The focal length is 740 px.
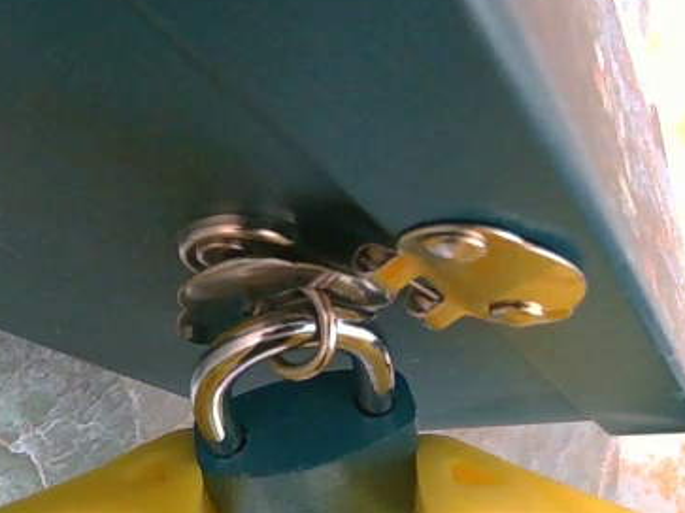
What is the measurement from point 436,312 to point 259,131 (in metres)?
0.028

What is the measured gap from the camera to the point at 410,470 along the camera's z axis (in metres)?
0.086

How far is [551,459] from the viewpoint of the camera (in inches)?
16.47

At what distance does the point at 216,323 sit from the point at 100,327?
30 mm

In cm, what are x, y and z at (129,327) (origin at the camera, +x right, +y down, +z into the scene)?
(-2.9, 1.0, 10.2)

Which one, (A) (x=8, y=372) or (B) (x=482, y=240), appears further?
(A) (x=8, y=372)

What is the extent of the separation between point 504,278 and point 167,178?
0.031m

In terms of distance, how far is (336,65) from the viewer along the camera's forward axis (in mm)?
45

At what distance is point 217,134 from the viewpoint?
0.189 ft

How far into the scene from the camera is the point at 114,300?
0.093 m

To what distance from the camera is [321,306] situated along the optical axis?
0.071 m

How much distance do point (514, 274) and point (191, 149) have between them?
0.030 m

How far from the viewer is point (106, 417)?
0.151 m

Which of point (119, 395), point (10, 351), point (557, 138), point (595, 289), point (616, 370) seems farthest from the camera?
point (119, 395)

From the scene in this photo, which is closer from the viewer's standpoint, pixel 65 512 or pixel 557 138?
pixel 557 138

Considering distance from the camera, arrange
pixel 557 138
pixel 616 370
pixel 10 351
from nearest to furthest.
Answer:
pixel 557 138 → pixel 616 370 → pixel 10 351

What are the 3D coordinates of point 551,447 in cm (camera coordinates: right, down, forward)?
(11.3, 10.3, 41.6)

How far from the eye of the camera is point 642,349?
0.088 m

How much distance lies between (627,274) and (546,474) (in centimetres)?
37.2

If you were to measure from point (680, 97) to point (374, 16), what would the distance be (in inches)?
25.56

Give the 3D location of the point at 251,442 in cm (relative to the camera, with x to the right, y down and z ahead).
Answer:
(-1.0, 2.0, 8.0)

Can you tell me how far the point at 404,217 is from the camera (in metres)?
0.061

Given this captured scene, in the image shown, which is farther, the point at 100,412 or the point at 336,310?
the point at 100,412
